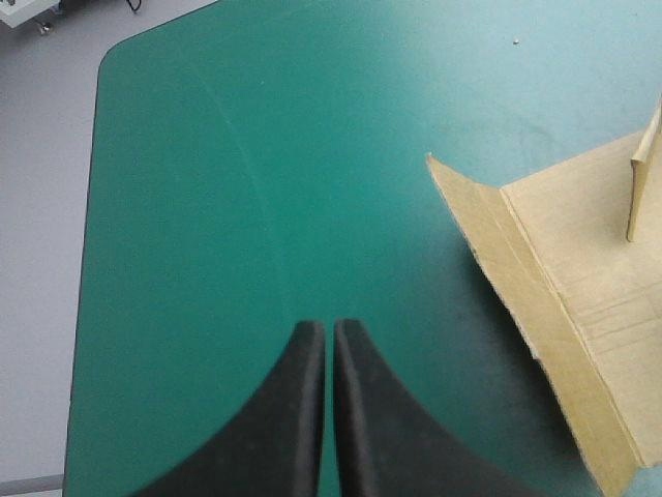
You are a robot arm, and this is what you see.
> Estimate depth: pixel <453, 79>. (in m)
0.403 m
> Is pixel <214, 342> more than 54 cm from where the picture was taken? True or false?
false
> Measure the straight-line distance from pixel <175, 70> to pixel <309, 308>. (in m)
0.306 m
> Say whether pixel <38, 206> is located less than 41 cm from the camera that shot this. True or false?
false
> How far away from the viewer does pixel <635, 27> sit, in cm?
36.0 cm
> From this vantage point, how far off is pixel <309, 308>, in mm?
379 mm
